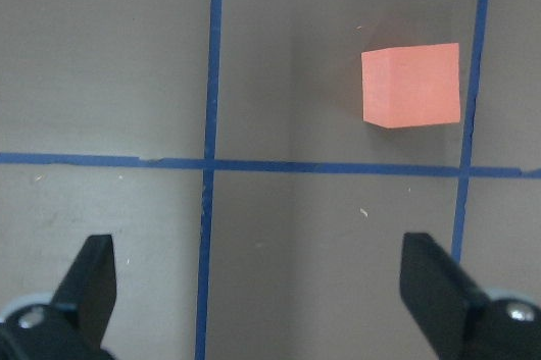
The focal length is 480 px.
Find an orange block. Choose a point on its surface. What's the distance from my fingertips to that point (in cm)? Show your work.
Where the fingertips would meet: at (257, 246), depth ~ 15.9 cm
Orange block: at (410, 84), depth ~ 37.7 cm
Ahead = object depth - fingertip depth = 37.7 - 15.9 = 21.8 cm
Right of the fingertips ~ 13.7 cm
Down from the fingertips ~ -7.6 cm
Total distance = sqrt(ahead**2 + right**2 + down**2) = sqrt(21.8**2 + 13.7**2 + (-7.6)**2) = 26.8 cm
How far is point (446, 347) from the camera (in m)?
0.112
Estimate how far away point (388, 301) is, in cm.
46.2
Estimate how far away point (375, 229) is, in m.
0.453
